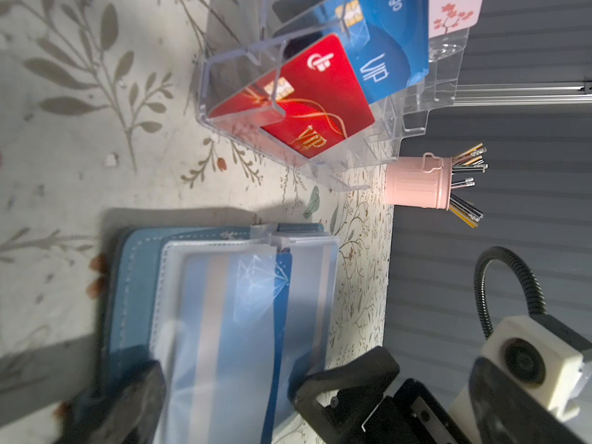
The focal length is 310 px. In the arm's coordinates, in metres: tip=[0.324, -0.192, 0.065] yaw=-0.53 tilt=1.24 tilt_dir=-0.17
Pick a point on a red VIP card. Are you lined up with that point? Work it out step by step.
Red VIP card: at (319, 95)
Going straight down, the gripper lands at: (207, 352)
Gap right in the image ≈ 0.045 m
Gap up in the image ≈ 0.087 m
Image right, in the arm's axes = (cos(yaw), sin(yaw)) = (cos(-0.53), sin(-0.53)) = (0.863, -0.506)
Image up, in the arm's axes = (-sin(yaw), cos(yaw)) = (0.506, 0.863)
Move = gap right × image right + gap up × image up = 0.045 × (0.863, -0.506) + 0.087 × (0.506, 0.863) = (0.083, 0.052) m
New position = tip + move = (0.324, -0.192) + (0.083, 0.052) = (0.407, -0.140) m
Distance to move = √(0.083² + 0.052²) = 0.098 m
Lined up (within 0.02 m)? 0.098 ≥ 0.02, so no
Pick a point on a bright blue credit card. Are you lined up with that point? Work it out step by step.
Bright blue credit card: at (386, 1)
Going straight down, the gripper lands at: (207, 352)
Gap right in the image ≈ 0.039 m
Gap up in the image ≈ 0.114 m
Image right, in the arm's axes = (cos(yaw), sin(yaw)) = (cos(-0.53), sin(-0.53)) = (0.863, -0.506)
Image up, in the arm's axes = (-sin(yaw), cos(yaw)) = (0.506, 0.863)
Move = gap right × image right + gap up × image up = 0.039 × (0.863, -0.506) + 0.114 × (0.506, 0.863) = (0.091, 0.079) m
New position = tip + move = (0.324, -0.192) + (0.091, 0.079) = (0.415, -0.113) m
Distance to move = √(0.091² + 0.079²) = 0.121 m
Lined up (within 0.02 m)? 0.121 ≥ 0.02, so no
